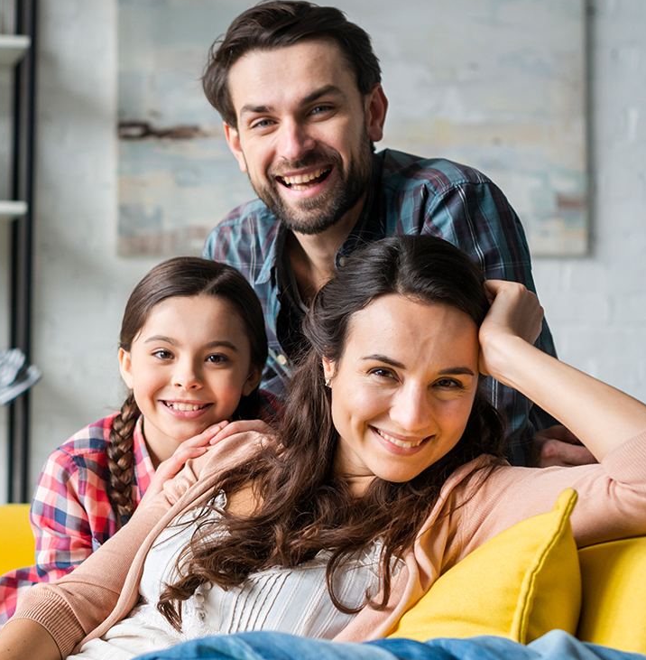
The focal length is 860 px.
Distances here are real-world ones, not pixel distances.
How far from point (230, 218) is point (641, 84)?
5.71 feet

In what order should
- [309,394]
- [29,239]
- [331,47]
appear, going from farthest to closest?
[29,239] → [331,47] → [309,394]

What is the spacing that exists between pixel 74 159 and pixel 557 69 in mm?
1645

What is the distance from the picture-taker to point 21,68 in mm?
2665

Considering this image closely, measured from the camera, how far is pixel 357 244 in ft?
5.67

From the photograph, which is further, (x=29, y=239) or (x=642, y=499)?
(x=29, y=239)

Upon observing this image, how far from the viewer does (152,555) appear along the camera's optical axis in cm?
123

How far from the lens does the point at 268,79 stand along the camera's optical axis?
1.70m

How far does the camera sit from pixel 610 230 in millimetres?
2991

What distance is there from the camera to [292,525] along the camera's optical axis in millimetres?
1213

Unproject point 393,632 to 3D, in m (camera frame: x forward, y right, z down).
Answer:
(1.09, 0.09, 0.39)

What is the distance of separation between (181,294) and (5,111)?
162cm

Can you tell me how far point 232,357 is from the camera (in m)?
1.52

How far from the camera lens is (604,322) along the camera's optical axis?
296cm

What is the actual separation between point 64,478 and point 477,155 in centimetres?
194

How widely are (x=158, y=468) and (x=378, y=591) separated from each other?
1.76ft

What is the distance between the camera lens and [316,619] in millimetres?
1109

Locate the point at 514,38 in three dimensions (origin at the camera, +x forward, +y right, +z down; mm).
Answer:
(2954, 650, -986)

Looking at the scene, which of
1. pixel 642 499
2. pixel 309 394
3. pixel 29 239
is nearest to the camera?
pixel 642 499

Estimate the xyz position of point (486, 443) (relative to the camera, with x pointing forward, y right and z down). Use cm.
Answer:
(127, 24, 17)

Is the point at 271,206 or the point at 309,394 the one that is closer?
the point at 309,394

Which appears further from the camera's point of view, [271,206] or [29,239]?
[29,239]

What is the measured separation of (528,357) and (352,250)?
0.68 meters
